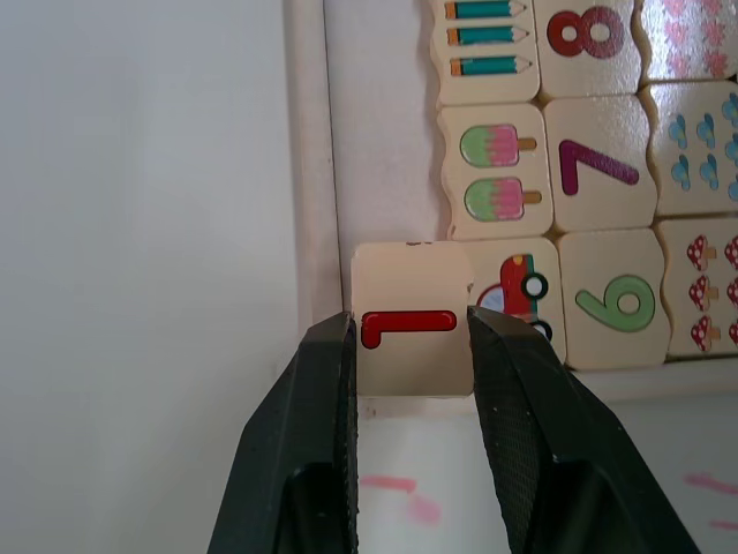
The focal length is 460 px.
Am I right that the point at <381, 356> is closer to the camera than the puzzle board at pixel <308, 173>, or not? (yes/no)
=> Yes.
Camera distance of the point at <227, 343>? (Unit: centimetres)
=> 11.8 centimetres.
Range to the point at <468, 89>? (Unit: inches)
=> 4.7 inches.
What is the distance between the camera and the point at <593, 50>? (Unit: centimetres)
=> 12.0 centimetres.
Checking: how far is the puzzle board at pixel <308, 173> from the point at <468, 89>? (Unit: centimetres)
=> 4.8 centimetres.
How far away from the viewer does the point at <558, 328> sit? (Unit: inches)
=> 4.6 inches.
